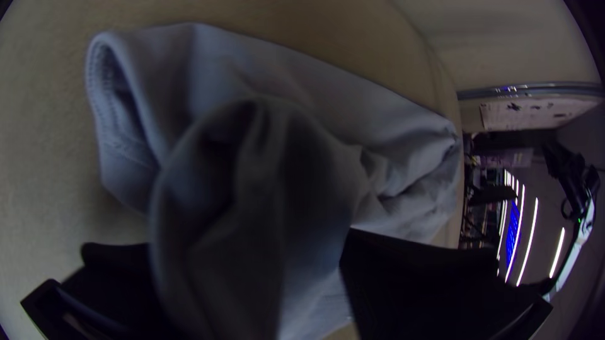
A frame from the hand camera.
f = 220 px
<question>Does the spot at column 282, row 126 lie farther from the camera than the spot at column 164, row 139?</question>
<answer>Yes</answer>
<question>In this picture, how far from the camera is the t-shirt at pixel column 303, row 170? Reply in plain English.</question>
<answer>That's 10.2 cm.</answer>
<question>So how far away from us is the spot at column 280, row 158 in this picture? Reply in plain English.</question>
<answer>Roughly 9.9 cm from the viewpoint.</answer>
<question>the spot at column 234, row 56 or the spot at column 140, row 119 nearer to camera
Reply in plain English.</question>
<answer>It looks like the spot at column 140, row 119 is nearer.</answer>
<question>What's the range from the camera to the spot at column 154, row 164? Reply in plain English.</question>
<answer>I'd say 8.0 cm.</answer>
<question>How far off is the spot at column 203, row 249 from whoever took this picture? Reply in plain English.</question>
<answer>It's 7.4 cm away.</answer>
